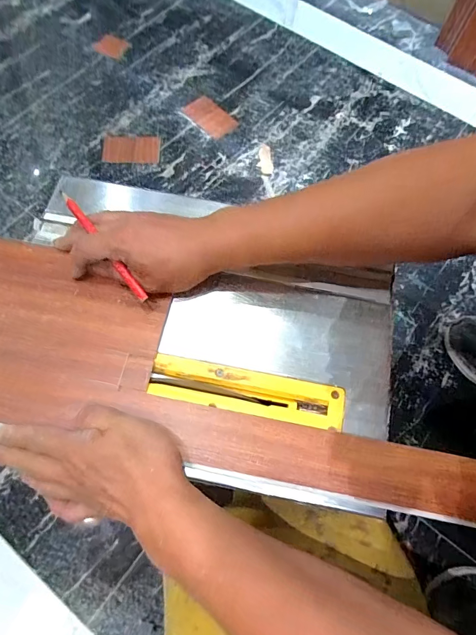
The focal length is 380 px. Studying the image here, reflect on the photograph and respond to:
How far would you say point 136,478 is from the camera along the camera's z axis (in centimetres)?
28.7

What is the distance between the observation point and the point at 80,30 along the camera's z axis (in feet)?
3.242

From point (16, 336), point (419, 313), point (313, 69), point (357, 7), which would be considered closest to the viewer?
point (16, 336)

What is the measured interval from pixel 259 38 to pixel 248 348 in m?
0.979

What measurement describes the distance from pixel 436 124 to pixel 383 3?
16.91 inches

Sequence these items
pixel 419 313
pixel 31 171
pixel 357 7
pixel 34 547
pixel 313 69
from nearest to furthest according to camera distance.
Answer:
pixel 34 547, pixel 419 313, pixel 31 171, pixel 313 69, pixel 357 7

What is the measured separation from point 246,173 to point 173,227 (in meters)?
0.519

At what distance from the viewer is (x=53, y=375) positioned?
35.8 centimetres

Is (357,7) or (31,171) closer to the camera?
(31,171)

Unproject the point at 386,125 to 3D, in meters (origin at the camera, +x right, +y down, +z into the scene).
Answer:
(0.345, -0.447, 0.885)

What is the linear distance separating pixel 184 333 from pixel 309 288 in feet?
0.458

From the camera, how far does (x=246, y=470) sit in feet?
1.087

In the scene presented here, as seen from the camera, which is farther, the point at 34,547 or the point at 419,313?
the point at 419,313

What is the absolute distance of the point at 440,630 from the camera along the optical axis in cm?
24.1

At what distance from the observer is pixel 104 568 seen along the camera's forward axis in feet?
1.808

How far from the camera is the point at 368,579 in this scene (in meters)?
0.331

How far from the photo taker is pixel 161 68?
94.4 centimetres

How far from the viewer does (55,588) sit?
529 mm

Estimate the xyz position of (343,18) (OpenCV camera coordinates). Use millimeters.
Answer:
(286, -814, 1038)

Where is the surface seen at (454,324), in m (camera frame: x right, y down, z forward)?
(0.378, 0.013, 0.666)

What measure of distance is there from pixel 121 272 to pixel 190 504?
214 millimetres

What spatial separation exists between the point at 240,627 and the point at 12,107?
3.552ft
